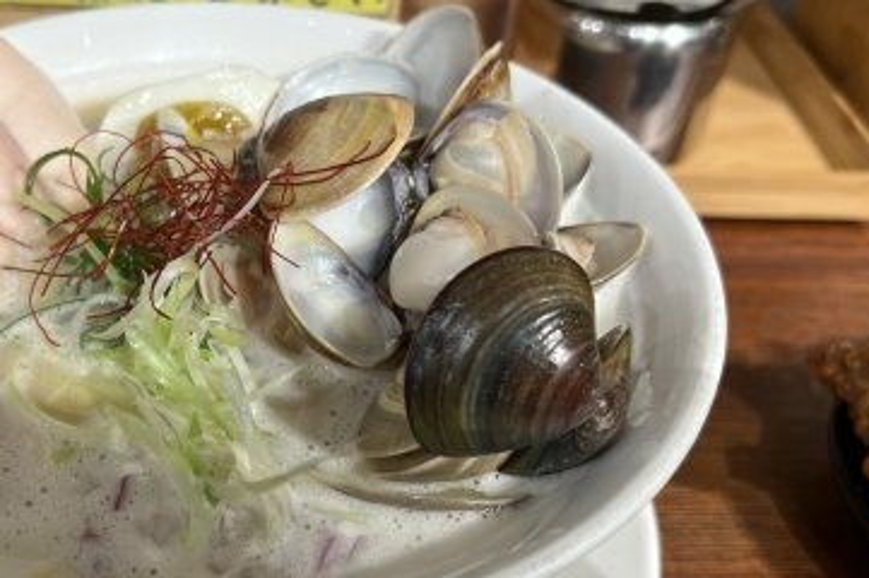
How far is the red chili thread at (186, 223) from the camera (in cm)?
26.7
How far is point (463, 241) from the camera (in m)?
0.241
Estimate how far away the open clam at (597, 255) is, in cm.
25.3
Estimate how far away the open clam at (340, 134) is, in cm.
25.6
